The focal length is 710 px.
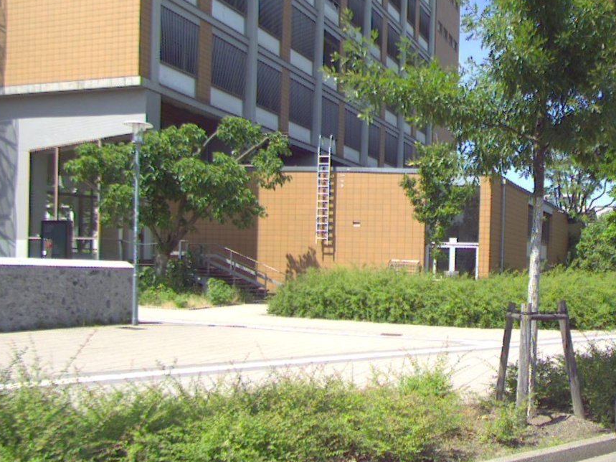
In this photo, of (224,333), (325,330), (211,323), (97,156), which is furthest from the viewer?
(97,156)

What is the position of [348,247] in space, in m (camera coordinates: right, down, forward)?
(1.61, 0.61, 27.84)

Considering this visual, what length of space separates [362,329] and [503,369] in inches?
352

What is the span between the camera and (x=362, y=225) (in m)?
27.7

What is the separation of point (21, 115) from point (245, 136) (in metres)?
9.41

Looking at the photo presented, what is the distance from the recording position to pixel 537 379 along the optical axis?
7.23 meters

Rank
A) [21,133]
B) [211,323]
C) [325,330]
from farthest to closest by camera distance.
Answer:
[21,133]
[211,323]
[325,330]

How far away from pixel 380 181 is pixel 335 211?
2096 millimetres

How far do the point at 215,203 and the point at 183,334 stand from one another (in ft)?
34.8

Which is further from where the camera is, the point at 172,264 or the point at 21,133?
the point at 21,133

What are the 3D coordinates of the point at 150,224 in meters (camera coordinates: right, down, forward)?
(-5.42, -0.17, 25.92)

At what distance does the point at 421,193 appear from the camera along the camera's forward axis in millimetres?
20758

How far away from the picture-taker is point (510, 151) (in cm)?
680

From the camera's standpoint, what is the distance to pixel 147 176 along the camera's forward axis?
81.2ft

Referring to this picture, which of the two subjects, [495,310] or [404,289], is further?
[404,289]

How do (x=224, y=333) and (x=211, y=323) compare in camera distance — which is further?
(x=211, y=323)

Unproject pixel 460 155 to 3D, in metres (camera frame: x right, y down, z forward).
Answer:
(1.66, -0.80, 7.72)

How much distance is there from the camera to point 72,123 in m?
28.6

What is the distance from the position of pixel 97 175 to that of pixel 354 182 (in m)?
9.25

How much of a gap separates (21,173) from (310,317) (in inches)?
613

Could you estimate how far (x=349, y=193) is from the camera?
2795 centimetres

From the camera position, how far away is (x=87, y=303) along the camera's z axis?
15332mm

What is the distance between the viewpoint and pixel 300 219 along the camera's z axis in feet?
93.8
